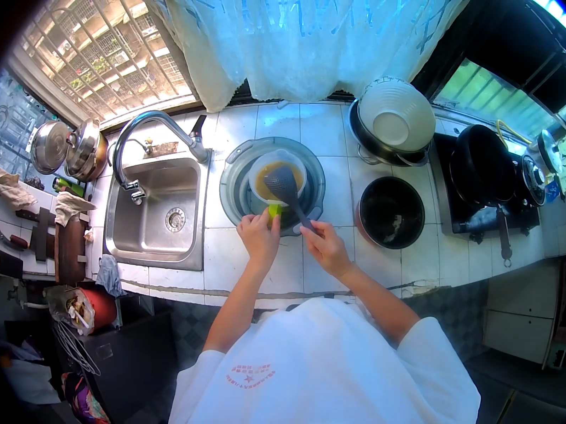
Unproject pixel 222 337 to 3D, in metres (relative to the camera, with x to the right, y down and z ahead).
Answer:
(-0.116, 0.229, 0.342)

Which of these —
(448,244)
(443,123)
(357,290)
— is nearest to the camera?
(357,290)

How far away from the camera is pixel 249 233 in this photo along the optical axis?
0.460m

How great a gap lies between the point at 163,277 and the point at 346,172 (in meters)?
0.674

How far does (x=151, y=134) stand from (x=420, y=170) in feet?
3.376

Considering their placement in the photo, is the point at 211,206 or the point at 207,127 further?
the point at 207,127

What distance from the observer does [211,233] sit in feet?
2.061

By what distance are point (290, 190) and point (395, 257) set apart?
0.375 meters

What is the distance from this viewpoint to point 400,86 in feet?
1.404

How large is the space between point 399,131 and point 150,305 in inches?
55.59

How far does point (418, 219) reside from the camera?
515 millimetres

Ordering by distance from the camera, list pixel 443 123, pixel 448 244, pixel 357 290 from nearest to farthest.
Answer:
pixel 357 290 → pixel 448 244 → pixel 443 123

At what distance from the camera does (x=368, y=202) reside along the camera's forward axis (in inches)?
23.67

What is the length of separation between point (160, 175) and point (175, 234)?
32.3 cm

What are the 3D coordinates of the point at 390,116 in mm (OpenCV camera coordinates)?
(254, -235, 444)

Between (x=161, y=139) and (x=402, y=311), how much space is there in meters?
0.954

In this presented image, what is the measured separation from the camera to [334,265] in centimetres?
42.0

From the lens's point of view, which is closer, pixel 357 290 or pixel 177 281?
pixel 357 290

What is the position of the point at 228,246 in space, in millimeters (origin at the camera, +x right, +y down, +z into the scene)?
(-160, 101, 618)

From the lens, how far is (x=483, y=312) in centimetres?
105.8

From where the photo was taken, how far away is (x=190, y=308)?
49.32 inches

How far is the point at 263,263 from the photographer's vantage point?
0.433 metres

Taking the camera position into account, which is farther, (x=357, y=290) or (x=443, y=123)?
(x=443, y=123)
